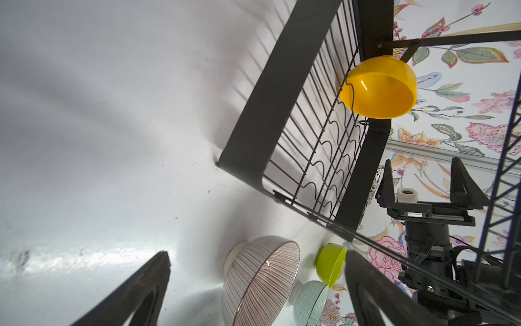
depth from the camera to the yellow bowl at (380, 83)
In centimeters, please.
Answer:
30.6 cm.
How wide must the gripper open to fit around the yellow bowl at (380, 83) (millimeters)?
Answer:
101 mm.
